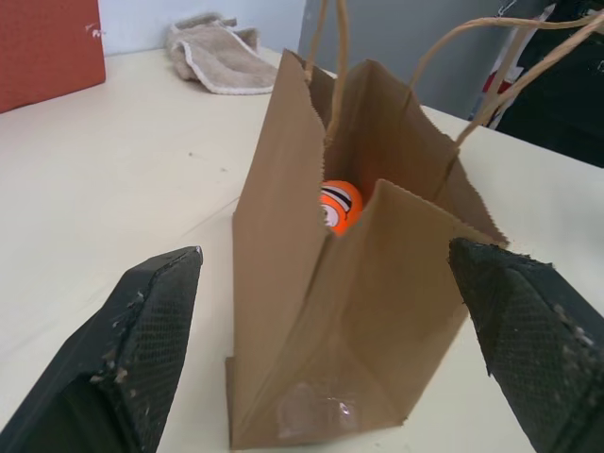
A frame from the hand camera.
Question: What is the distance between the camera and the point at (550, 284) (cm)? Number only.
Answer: 6.9

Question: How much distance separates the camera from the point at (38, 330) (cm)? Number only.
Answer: 22.0

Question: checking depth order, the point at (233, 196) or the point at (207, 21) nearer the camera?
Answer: point at (233, 196)

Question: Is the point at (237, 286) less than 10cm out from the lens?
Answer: nope

